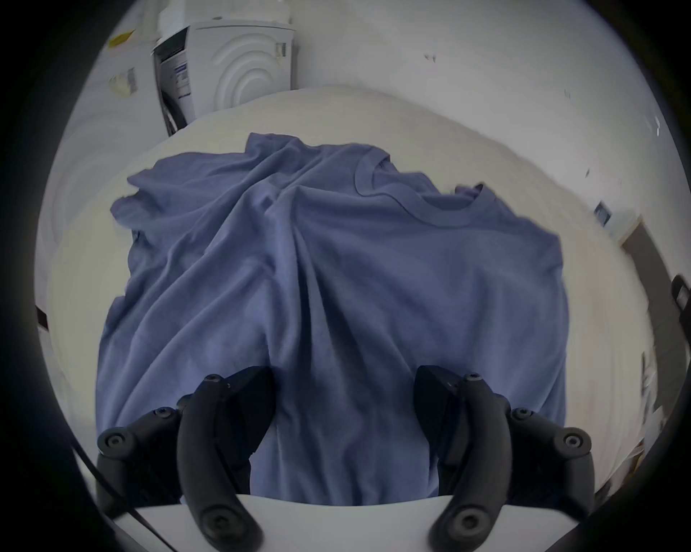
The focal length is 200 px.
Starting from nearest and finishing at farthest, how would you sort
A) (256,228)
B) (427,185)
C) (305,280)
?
1. (305,280)
2. (256,228)
3. (427,185)

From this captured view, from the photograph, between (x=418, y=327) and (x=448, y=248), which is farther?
(x=448, y=248)

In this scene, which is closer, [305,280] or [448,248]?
[305,280]

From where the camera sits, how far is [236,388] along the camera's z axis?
0.077 metres

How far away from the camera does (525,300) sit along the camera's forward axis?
13.8 centimetres

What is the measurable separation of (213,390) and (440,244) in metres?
0.204

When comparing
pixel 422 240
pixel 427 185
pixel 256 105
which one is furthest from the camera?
pixel 256 105

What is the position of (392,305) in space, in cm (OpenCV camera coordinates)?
(3.5, 2.2, 15.1)

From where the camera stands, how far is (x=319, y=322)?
0.129 m

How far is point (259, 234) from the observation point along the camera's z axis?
16.0cm

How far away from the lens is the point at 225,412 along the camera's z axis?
0.063 m

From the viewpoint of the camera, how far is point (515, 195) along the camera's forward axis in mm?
259

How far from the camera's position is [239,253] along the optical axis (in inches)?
5.94

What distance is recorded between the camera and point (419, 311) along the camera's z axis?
15.0cm

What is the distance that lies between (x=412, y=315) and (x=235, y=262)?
0.144 m

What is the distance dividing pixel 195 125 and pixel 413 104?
743 mm

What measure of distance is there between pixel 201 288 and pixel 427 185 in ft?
0.797

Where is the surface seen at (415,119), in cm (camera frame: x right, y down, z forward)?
(17.1, -38.5, 38.6)

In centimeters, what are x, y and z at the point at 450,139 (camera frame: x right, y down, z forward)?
(22.8, -30.1, 34.5)

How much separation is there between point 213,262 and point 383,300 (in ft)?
0.454

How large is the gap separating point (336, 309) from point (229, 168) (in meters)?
0.217

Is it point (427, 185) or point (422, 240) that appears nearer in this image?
point (422, 240)

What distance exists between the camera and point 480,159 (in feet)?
1.050
